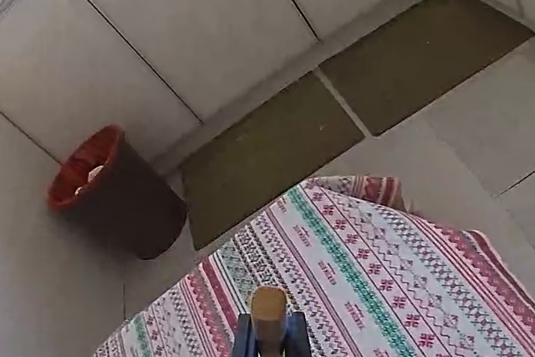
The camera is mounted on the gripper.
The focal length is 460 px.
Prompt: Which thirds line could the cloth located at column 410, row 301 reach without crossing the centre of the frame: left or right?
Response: Right.

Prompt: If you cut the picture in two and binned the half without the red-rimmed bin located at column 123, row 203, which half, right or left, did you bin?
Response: Right.

